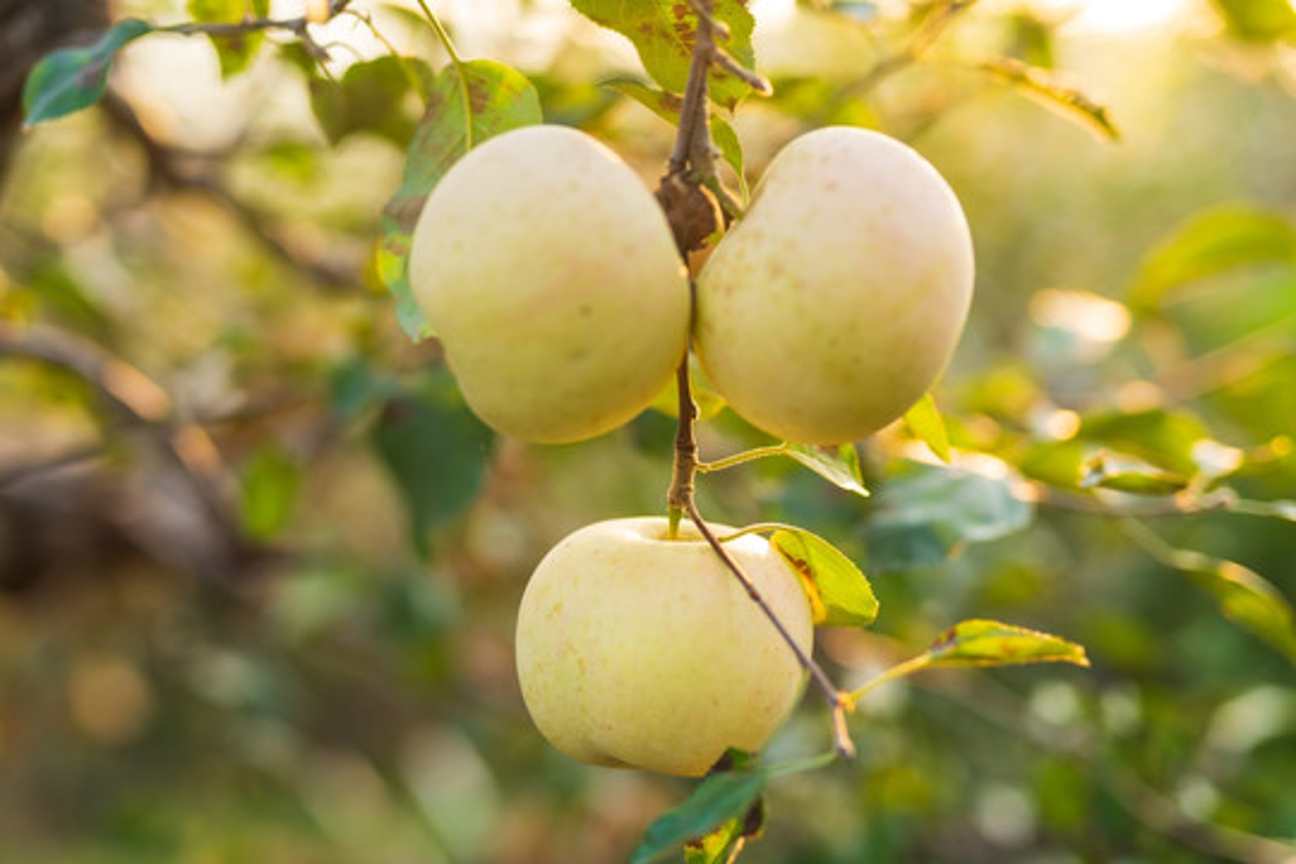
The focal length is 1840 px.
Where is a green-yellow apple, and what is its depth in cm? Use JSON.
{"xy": [836, 289], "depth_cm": 40.6}
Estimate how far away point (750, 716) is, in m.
0.463
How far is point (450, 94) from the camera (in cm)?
48.9
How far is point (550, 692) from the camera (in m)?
0.473
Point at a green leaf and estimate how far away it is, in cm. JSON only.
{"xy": [440, 154], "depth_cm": 48.3}
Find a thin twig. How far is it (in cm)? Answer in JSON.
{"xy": [786, 634], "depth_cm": 43.4}
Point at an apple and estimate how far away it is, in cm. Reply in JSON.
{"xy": [550, 284], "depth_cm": 40.0}
